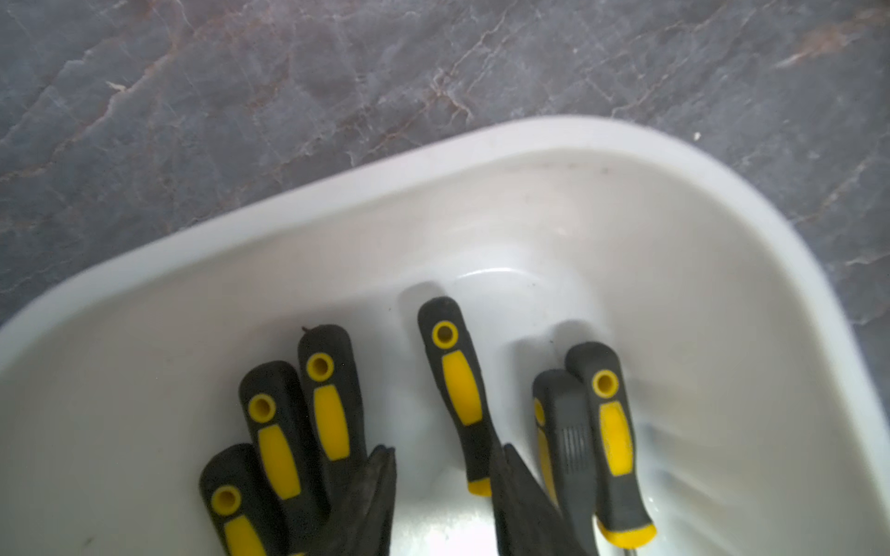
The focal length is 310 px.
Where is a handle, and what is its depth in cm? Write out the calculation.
Location: (449, 350)
Edges: (445, 402), (484, 390)
Size in pixels = √((484 - 445)² + (402 - 390)²) = 41 px
True size ≈ 1.3 cm
Distance from the camera = focal length · true size / size in pixels = 310 · 1.3 / 41 = 9.8 cm
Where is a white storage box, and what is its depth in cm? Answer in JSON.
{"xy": [758, 394], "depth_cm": 6.4}
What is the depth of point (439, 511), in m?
0.11
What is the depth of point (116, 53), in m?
0.12
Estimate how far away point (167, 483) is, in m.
0.09
